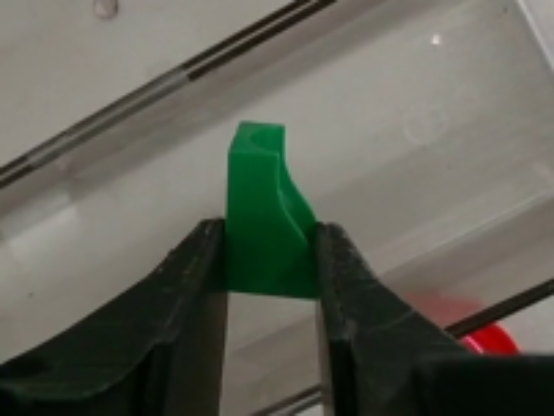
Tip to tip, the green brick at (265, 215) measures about 3cm.
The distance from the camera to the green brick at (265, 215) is 13cm.
